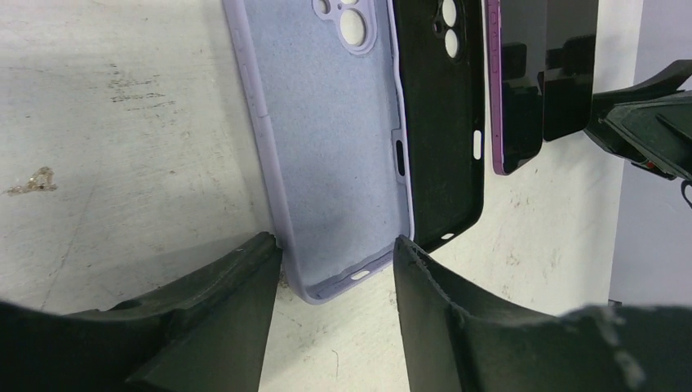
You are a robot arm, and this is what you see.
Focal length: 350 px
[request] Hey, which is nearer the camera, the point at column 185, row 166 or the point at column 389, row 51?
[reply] the point at column 185, row 166
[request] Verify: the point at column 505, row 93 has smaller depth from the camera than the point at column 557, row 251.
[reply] yep
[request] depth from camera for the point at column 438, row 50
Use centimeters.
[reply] around 19.8 cm
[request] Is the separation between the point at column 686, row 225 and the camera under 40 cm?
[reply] nope
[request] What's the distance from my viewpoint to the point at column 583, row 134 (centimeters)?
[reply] around 39.1 cm
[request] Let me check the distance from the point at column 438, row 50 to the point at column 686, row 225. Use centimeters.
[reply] around 59.6 cm
